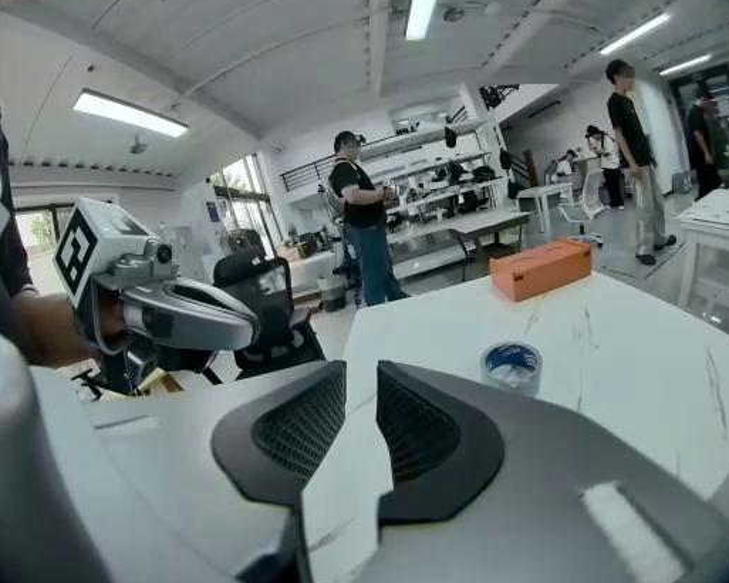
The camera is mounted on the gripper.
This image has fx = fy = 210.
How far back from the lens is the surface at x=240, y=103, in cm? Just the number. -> 178.2
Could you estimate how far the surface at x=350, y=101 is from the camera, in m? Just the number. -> 2.427
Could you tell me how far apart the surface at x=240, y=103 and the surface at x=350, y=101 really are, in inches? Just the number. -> 61.8
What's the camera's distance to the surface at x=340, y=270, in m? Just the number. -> 2.896
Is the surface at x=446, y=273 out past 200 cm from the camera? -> Yes.
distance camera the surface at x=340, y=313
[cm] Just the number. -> 267.0
